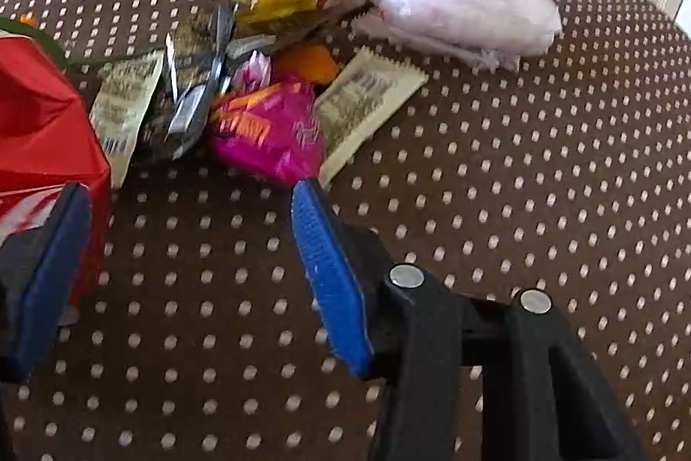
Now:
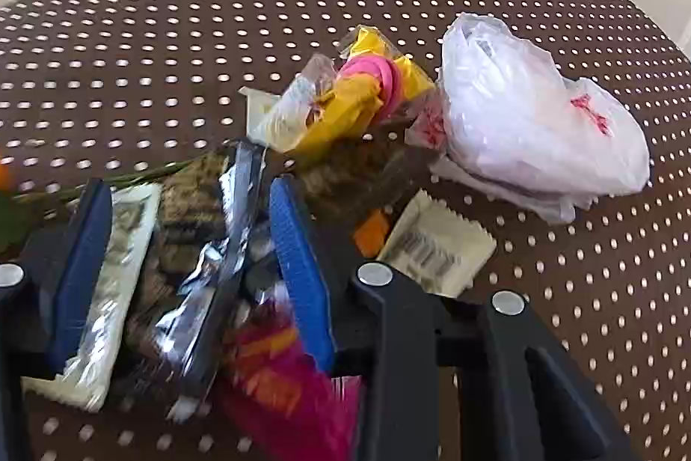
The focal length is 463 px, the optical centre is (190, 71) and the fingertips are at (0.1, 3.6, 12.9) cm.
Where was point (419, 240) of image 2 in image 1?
[363, 74]
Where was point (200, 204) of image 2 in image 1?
[194, 40]
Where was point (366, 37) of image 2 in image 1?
out of view
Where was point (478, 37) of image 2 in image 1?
out of view
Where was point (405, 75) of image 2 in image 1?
out of view
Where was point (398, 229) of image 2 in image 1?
[347, 72]
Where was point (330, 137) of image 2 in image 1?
[287, 3]
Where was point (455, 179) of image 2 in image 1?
[390, 38]
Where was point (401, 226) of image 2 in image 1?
[349, 70]
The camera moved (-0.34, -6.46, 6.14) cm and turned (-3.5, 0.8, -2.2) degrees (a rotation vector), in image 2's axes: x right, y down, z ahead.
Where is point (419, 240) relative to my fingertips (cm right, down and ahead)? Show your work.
Match in image 1: (363, 74)
Lens distortion: too large to triangulate
Estimated depth ~ 13.8 cm
Right of the camera ~ 7.9 cm
Down from the camera ~ 5.9 cm
Offset = (right, down, depth) - fingertips = (7.9, 5.9, 13.8) - (0.1, 3.6, 12.9) = (7.8, 2.3, 0.9) cm
Between the fingers? no
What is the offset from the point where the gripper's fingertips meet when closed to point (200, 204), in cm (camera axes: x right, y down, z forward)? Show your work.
Match in image 1: (194, 40)
Lens distortion: small
With the camera's turn undone = (194, 40) rotated by (3.5, -0.8, 2.2) degrees = (189, 11)
Shift in y = 11 - 204 = -193 px
Pixels from centre = 11 - 71 = -60 px
Depth = (focal length * move down - pixels from centre * move ahead) / shift = (463 * (-6.46) - (-60) * 6.14) / (-193) = (-2990.98 - (-368.4)) / (-193) = -2622.58 / (-193) = 13.6 cm
Right of the camera = (x - centre x) * depth / focal length = (200 - 190) * 13.6 / 463 = 0.3 cm
Down from the camera = (y - centre y) * depth / focal length = (204 - 71) * 13.6 / 463 = 3.9 cm
Offset = (right, down, depth) - fingertips = (0.3, 3.9, 13.6) - (0.1, 3.6, 12.9) = (0.2, 0.3, 0.7) cm
Between the fingers? maybe
